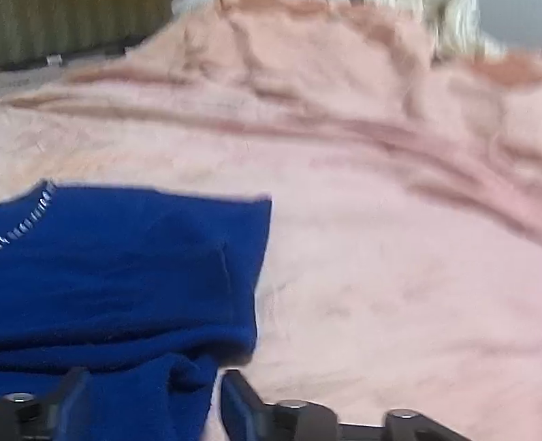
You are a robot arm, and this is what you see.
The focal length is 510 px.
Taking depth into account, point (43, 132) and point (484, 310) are 526 millimeters apart.
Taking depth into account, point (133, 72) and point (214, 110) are 236 millimeters apart.
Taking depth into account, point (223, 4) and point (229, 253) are 617 millimeters apart.
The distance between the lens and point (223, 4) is 774 millimeters.
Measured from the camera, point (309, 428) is 87 millimeters away.
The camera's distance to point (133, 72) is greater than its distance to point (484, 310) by 432 millimeters.
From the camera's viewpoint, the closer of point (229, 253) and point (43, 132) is point (229, 253).
